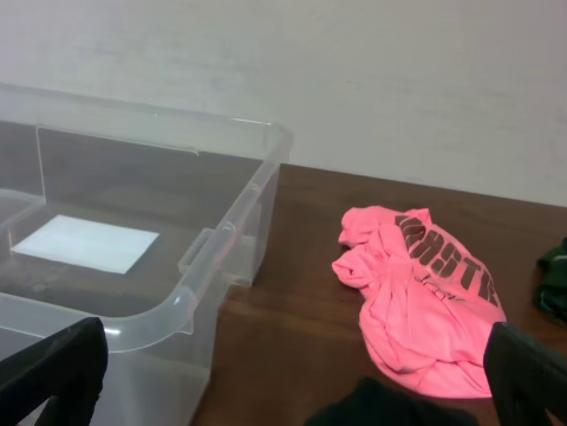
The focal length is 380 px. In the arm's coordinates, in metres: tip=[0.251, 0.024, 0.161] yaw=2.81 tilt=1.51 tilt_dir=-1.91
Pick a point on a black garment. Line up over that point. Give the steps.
Black garment: at (373, 407)
Where the gripper would land: below the image
Error right in the image ≈ 0.060 m
Error up in the image ≈ 0.097 m
Image right, in the arm's axes = (cos(yaw), sin(yaw)) = (cos(2.81), sin(2.81)) = (-0.946, 0.326)
Image up, in the arm's axes = (-sin(yaw), cos(yaw)) = (-0.326, -0.946)
Move = error right × image right + error up × image up = 0.060 × (-0.946, 0.326) + 0.097 × (-0.326, -0.946) = (-0.088, -0.072) m
Target = tip + move = (0.251, 0.024) + (-0.088, -0.072) = (0.163, -0.048) m
Distance to move = √((-0.088)² + (-0.072)²) = 0.114 m
Lined up before moving (within 0.02 m)? 0.114 ≥ 0.02, so no
